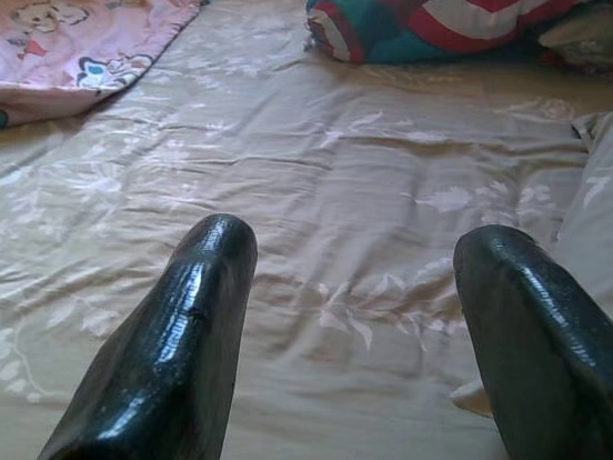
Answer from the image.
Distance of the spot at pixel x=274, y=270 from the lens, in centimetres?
53.1 cm

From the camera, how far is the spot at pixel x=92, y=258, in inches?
21.6 in

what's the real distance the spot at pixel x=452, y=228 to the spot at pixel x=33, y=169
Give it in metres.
0.621 m

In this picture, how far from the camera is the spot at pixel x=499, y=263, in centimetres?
8.2 cm

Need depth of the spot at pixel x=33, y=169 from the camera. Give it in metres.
0.678 m

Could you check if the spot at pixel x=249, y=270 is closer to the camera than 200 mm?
Yes

